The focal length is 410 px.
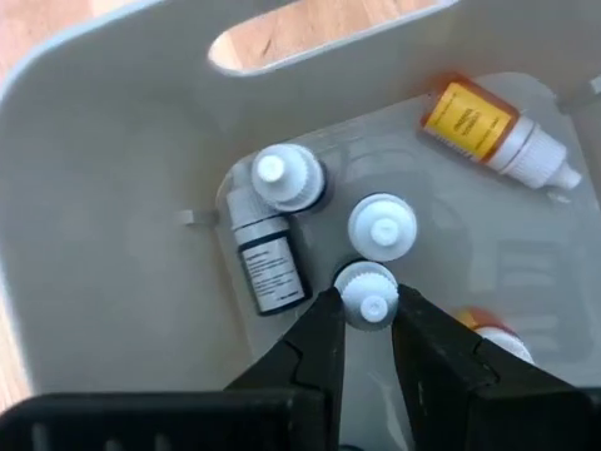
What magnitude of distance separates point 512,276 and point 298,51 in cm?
10.0

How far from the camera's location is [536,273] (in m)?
0.122

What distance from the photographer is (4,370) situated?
158mm

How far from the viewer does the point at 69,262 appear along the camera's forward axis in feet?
0.261

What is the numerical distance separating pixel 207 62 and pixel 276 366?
60mm

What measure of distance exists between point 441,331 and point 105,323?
0.067m

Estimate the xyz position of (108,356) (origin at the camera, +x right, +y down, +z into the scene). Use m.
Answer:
(-0.038, 0.026, 0.083)

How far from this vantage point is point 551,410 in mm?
40

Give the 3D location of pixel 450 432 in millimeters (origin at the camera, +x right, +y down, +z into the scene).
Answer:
(25, 35, 66)

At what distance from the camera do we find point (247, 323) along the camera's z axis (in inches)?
5.50

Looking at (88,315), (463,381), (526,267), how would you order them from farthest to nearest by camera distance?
(526,267) > (88,315) > (463,381)

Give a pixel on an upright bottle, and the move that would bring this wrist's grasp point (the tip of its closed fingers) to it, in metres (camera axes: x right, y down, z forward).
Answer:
[366, 291], offset (-0.002, -0.005, -0.014)

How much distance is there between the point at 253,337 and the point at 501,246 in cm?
8.7

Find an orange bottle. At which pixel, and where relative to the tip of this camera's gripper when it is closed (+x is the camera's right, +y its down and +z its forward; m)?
(492, 129), offset (0.036, -0.047, 0.000)

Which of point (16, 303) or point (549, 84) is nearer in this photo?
point (16, 303)

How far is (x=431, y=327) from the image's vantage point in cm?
7.9

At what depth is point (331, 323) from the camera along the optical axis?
0.082m

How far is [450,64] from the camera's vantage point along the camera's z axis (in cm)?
11.0

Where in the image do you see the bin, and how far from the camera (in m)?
(87, 188), 0.085 m

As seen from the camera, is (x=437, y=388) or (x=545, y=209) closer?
(x=437, y=388)
